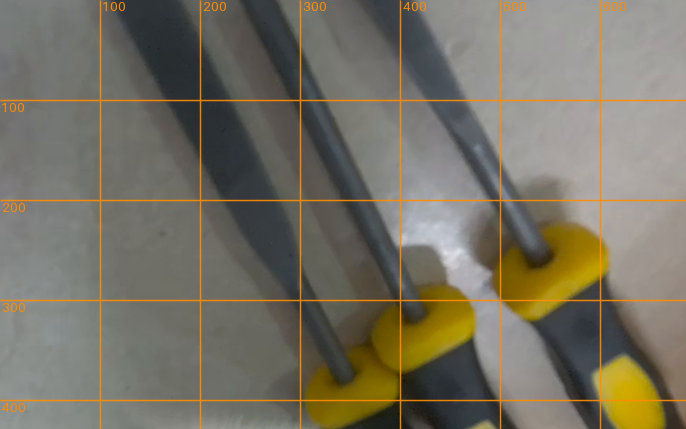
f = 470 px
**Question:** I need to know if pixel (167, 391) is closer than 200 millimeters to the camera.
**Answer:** yes

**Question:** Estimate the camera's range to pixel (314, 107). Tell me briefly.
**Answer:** The z-distance from the camera to pixel (314, 107) is 67 millimeters.

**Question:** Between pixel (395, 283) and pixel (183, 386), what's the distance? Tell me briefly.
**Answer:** Straight-line distance, pixel (395, 283) to pixel (183, 386): 43 millimeters.

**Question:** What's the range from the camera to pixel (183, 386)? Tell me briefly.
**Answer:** The distance between the lens and pixel (183, 386) is 83 millimeters.

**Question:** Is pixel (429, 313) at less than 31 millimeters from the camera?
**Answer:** no

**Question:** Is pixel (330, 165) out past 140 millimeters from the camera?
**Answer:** no

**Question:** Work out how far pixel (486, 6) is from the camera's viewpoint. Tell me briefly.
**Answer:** The image puts pixel (486, 6) at a depth of 67 millimeters.

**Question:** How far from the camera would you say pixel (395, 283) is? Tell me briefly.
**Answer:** The distance from the camera to pixel (395, 283) is 76 millimeters.

